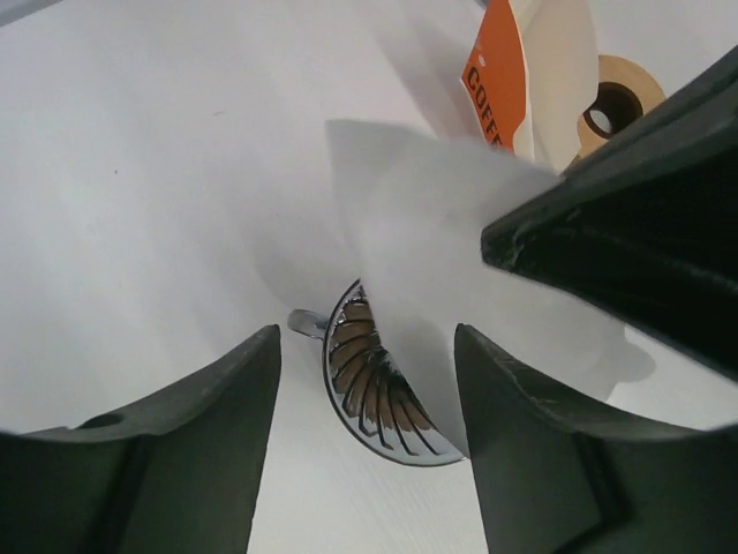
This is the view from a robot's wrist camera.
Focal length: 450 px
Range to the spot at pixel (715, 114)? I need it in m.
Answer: Depth: 0.080 m.
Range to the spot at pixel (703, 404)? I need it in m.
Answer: Depth: 0.412 m.
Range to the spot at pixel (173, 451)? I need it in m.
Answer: Depth: 0.071 m.
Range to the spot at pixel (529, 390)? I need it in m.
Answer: Depth: 0.090 m.
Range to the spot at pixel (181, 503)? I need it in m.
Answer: Depth: 0.074 m.
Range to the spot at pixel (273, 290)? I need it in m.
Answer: Depth: 0.396 m.
